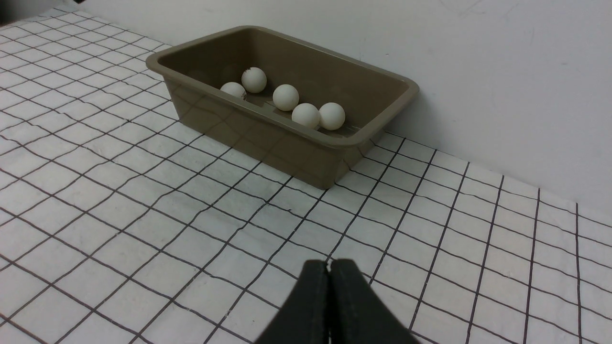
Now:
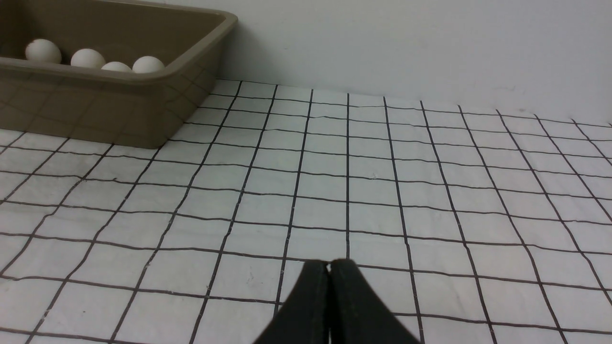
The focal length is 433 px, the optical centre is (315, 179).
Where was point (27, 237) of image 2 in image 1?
[223, 243]
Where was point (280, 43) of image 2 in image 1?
[451, 116]
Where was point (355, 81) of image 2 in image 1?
[514, 166]
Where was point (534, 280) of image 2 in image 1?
out of view
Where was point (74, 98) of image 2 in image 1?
[277, 138]
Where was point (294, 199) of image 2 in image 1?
[429, 275]
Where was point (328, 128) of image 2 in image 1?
[475, 209]
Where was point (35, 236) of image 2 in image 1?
[228, 244]
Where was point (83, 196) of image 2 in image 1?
[265, 218]
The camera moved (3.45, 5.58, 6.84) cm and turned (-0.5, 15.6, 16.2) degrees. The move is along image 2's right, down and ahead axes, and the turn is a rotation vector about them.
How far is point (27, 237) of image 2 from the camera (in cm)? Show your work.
Match in image 1: (223, 243)
Lens distortion: small
Corrected for the turn = (223, 243) rotated by (0.5, -15.6, -16.2) degrees = (115, 288)
Shift in x = 115 − 27 = 88 px
Pixels from centre = 115 − 315 = -200 px
Depth = (focal length × move right − pixels from centre × move ahead) / shift = (433 × 3.45 − (-200) × 6.84) / 88 = (1493.85 − (-1368)) / 88 = 2861.85 / 88 = 32.5 cm
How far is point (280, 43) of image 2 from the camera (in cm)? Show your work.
Match in image 1: (451, 116)
Lens distortion: small
Corrected for the turn = (451, 116) rotated by (0.5, -15.6, -16.2) degrees = (308, 97)
Shift in y = 97 − 43 = 54 px
Pixels from centre = 97 − 179 = -82 px
Depth = (focal length × move down − pixels from centre × move ahead) / shift = (433 × 5.58 − (-82) × 6.84) / 54 = (2416.14 − (-560.88)) / 54 = 2977.02 / 54 = 55.1 cm
